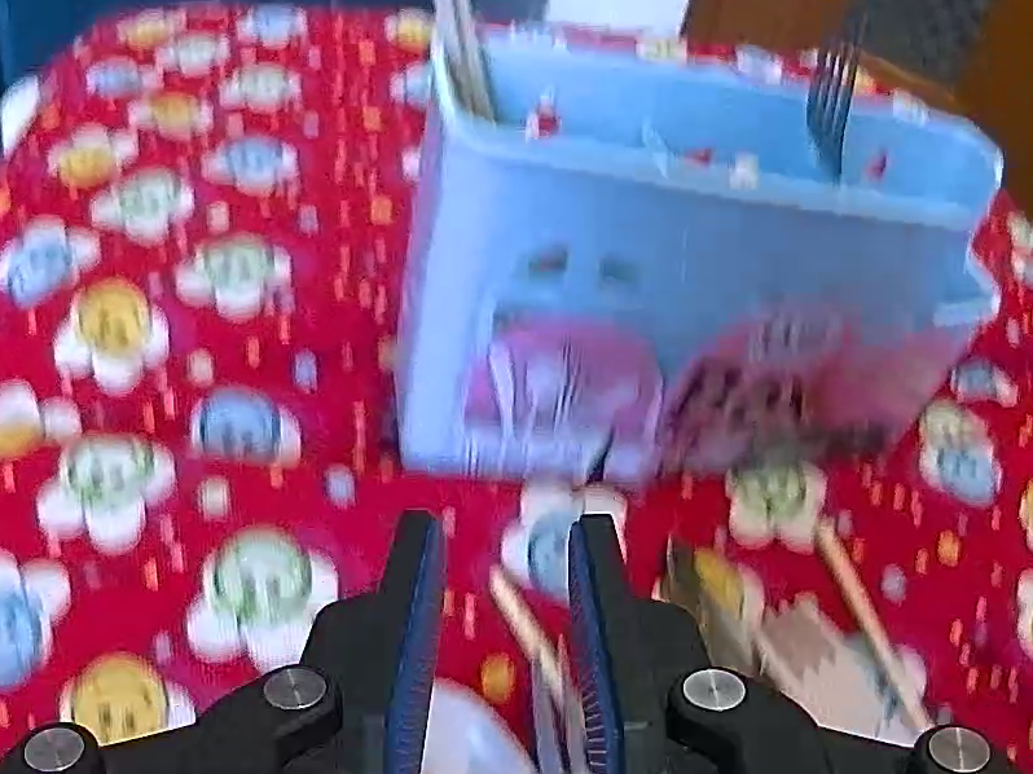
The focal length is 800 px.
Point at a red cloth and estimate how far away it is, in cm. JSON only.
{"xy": [131, 422], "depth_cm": 23.3}
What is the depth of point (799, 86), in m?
0.226
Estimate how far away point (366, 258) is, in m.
0.296
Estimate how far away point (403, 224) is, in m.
0.315
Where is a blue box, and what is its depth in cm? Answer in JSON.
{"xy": [628, 304], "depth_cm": 19.5}
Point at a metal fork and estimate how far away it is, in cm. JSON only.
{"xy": [563, 760], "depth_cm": 17.4}
